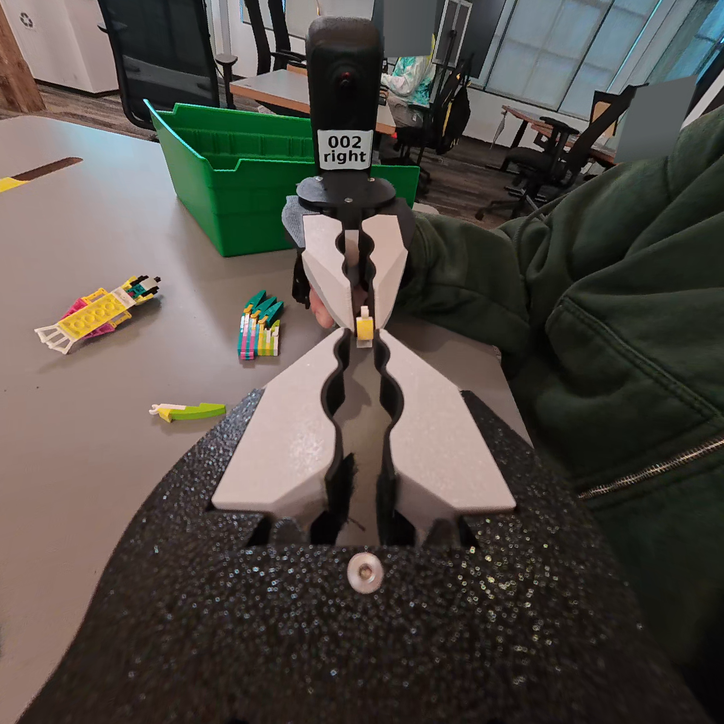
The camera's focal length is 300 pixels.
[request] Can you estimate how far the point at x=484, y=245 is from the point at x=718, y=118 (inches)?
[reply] 6.6 inches
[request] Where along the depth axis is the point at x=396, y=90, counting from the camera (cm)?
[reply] 237.8 centimetres
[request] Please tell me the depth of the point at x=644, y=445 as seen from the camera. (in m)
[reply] 0.204 metres
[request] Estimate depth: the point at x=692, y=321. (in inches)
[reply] 7.6 inches
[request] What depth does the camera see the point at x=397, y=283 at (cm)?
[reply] 17.1 centimetres
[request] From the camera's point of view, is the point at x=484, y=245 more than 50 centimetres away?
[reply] No
